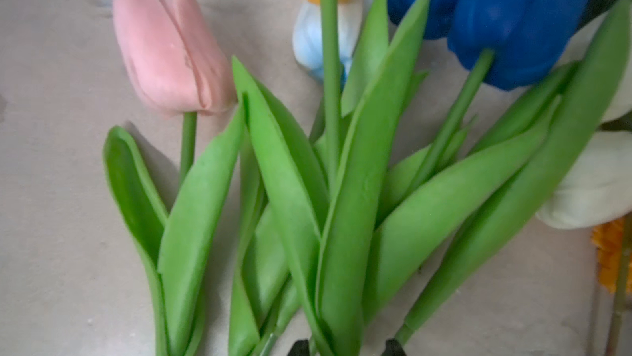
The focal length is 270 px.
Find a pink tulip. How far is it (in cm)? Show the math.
Location: (166, 52)
Opposite edges: (123, 61), (211, 33)
Size in the image = sqrt((211 - 123)^2 + (61 - 33)^2) = 92 px
Physical size: about 3.1 cm
Distance from the camera = focal length * physical size / size in the image = 270 * 3.1 / 92 = 9.1 cm
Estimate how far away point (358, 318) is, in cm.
8.7
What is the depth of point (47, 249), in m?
0.12
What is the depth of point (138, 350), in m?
0.11
